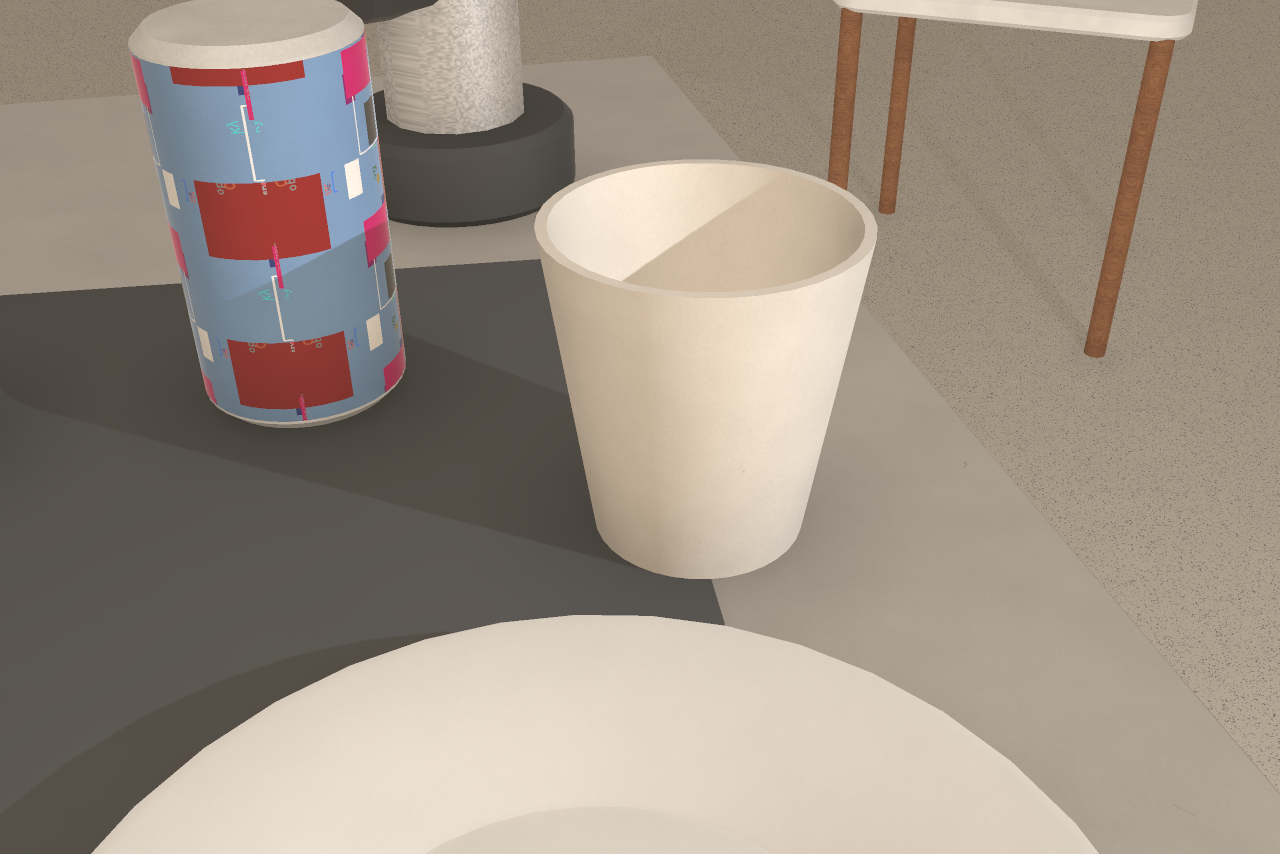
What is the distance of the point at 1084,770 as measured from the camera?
281mm

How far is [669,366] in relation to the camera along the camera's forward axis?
0.290 metres

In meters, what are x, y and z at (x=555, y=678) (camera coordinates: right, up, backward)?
(-0.019, -0.057, -0.284)

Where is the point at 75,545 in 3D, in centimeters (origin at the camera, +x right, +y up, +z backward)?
(-15.8, -3.3, -35.1)

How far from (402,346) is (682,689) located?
18.5 cm

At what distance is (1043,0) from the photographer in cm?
153.1

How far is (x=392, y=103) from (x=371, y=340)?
0.182 m

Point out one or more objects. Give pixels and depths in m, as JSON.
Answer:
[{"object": "cup", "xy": [703, 368], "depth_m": 0.290}]

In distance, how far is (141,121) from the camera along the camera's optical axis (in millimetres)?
653

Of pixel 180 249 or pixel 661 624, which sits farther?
pixel 180 249

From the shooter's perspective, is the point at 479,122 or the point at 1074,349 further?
the point at 1074,349

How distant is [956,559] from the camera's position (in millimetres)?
345

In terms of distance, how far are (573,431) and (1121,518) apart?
1.161 meters

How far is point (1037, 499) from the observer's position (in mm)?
1439

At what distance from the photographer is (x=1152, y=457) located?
151.0 centimetres

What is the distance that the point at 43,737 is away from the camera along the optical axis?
0.952 ft

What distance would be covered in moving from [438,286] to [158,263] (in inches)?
4.71

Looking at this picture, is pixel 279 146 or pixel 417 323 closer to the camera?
pixel 279 146
